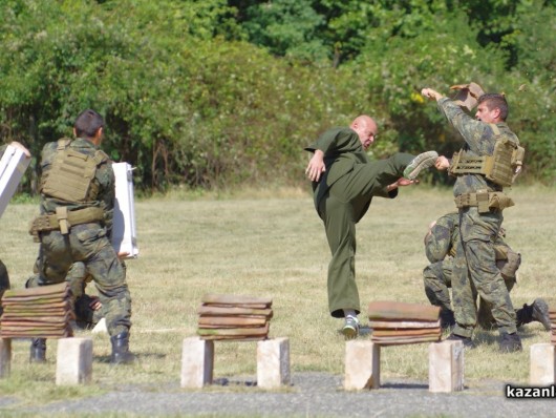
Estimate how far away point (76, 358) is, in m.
13.787
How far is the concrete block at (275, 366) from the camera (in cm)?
1376.2
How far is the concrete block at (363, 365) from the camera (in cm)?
1368.8
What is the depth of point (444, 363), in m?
13.564
